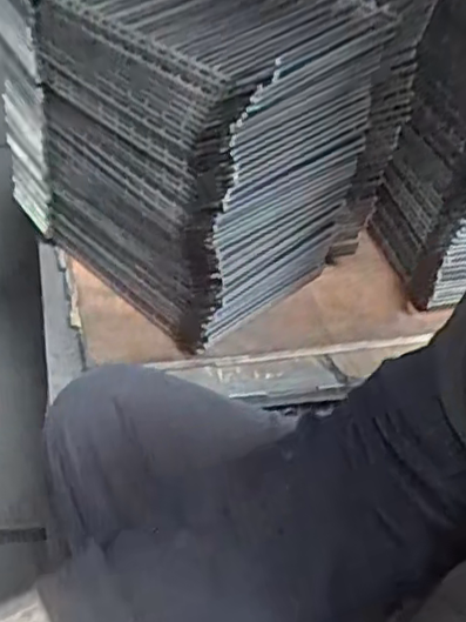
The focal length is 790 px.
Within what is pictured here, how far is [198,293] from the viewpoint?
27.11 inches

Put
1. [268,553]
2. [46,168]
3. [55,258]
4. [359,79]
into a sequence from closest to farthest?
[268,553] < [359,79] < [46,168] < [55,258]

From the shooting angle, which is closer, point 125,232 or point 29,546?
point 125,232

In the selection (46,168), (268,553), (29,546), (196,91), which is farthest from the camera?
(29,546)

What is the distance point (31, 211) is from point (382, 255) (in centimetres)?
36.6

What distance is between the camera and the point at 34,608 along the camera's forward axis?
1.361ft

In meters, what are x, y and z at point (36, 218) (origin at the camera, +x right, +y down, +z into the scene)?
(-0.202, -0.095, 0.817)

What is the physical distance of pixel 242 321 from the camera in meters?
0.77

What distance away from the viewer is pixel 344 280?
835 mm

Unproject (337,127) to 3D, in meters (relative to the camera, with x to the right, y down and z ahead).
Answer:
(0.087, -0.153, 0.686)

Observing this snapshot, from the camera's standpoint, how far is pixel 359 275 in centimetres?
83.8

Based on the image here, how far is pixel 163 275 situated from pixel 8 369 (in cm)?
59.1

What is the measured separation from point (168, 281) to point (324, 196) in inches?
6.37

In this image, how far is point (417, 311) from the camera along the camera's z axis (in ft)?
2.67

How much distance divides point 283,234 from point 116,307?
18.0 cm

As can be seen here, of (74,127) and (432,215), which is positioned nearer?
(74,127)

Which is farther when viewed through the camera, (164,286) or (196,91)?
(164,286)

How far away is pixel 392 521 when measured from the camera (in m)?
0.45

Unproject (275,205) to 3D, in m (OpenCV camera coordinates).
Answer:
(0.035, -0.088, 0.676)

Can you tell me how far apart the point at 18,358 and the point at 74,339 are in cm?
52.2

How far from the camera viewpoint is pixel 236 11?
0.68m

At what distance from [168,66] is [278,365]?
0.29 metres

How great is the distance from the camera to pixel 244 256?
26.73 inches
